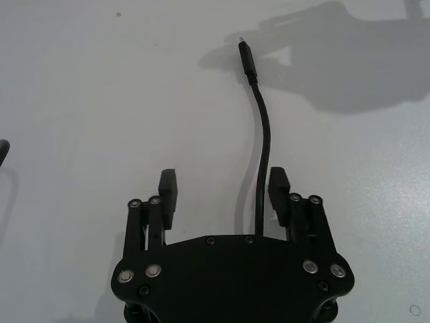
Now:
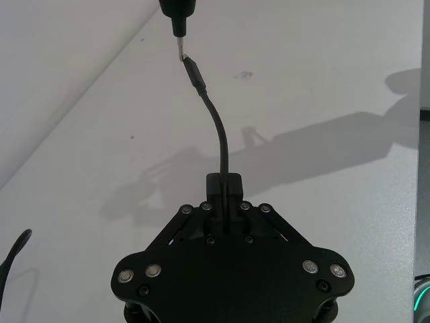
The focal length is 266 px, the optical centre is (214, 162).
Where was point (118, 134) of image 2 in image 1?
[110, 10]
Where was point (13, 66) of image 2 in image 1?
out of view
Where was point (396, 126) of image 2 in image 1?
out of view
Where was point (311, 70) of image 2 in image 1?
out of view
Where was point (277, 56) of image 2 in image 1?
out of view
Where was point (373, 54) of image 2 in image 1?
out of view
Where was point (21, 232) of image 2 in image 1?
out of view
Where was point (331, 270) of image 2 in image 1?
on the gripper
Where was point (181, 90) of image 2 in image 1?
out of view
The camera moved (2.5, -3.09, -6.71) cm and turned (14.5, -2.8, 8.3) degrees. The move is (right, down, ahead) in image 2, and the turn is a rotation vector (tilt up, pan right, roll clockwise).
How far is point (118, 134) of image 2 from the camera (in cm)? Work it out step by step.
Same point in image 1: (110, 10)
Lens distortion: small
Without the rotation = (110, 10) rotated by (-14.5, 2.8, -8.3) degrees = (120, 104)
Parallax in y = 104 − 134 = -30 px
Pixels from centre = 104 − 162 = -58 px
Depth = (focal length × move down − pixels from centre × move ahead) / parallax = (266 × (-3.09) − (-58) × (-6.71)) / (-30) = (-821.94 − 389.18) / (-30) = -1211.12 / (-30) = 40.4 cm
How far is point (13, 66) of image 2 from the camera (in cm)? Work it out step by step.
Same point in image 1: out of view, so can't triangulate
Estimated depth ≈ 38.8 cm
